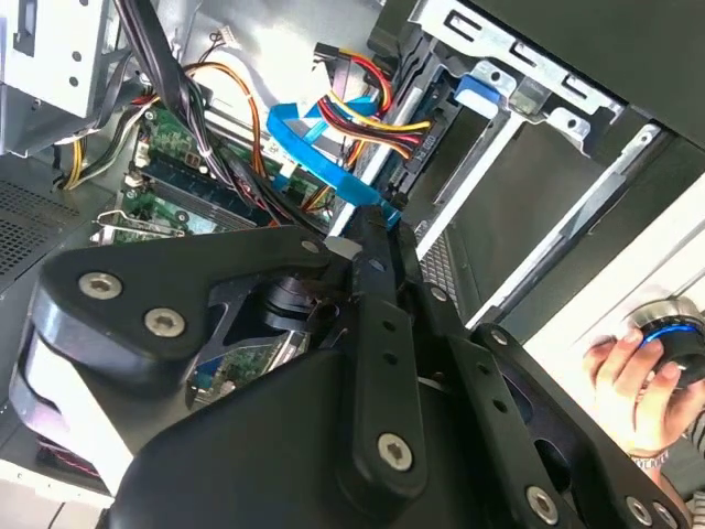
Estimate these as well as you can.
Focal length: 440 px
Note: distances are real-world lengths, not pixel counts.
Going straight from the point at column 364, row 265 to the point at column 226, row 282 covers 4.2 cm.
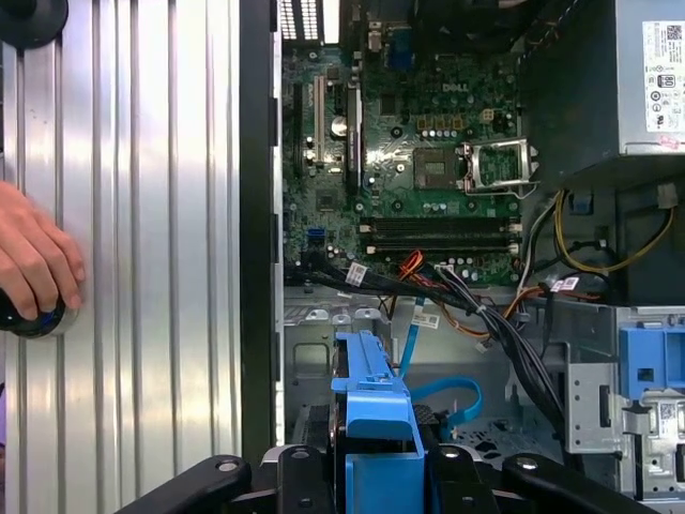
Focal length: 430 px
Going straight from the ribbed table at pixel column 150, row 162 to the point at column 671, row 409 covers 49.5 cm.
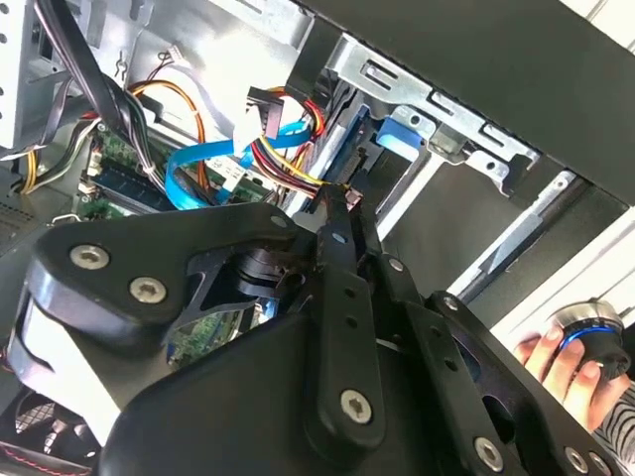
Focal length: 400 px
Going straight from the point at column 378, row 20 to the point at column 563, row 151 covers 7.6 cm.
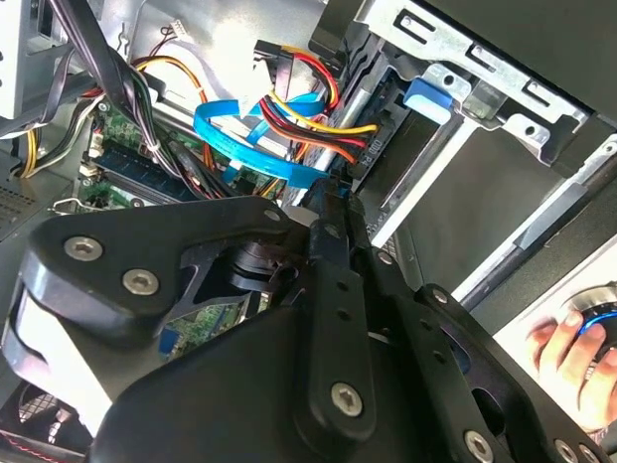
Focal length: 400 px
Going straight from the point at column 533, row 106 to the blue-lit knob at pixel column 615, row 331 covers 32.6 cm.
